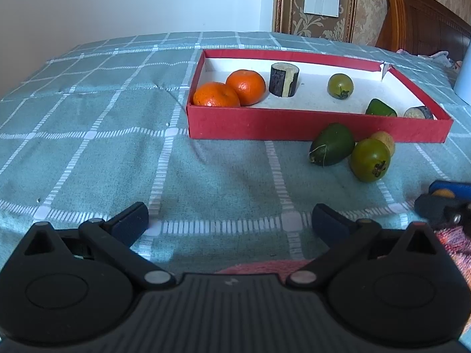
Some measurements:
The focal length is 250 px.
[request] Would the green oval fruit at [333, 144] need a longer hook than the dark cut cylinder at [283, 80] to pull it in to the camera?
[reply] no
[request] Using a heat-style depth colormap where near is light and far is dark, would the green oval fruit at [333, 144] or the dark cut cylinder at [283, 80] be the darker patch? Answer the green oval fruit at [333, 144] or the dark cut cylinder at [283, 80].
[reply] the dark cut cylinder
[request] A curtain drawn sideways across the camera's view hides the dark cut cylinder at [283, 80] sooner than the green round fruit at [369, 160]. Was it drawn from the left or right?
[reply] left
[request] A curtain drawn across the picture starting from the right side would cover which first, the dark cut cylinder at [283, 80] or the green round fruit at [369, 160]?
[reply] the green round fruit
